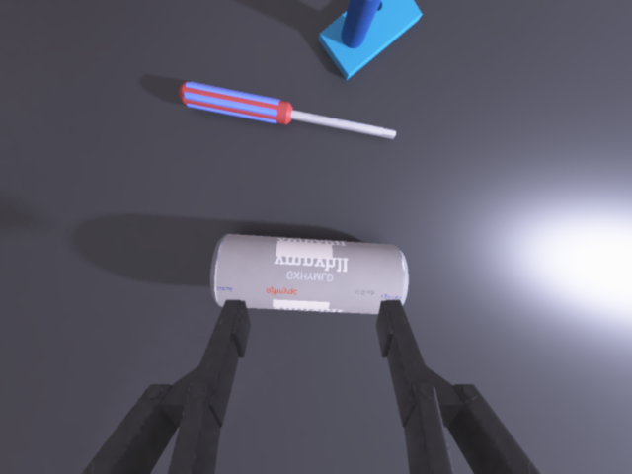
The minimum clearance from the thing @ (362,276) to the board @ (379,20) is 12.3 centimeters.
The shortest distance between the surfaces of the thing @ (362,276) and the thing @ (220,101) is 8.2 centimeters.
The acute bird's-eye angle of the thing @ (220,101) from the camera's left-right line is 10°.
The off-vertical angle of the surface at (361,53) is 90°.
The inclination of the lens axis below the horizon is 80°.
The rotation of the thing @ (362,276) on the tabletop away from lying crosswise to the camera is 4°.
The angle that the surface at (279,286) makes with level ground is 4°.
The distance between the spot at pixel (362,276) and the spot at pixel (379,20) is 18.3 centimeters.
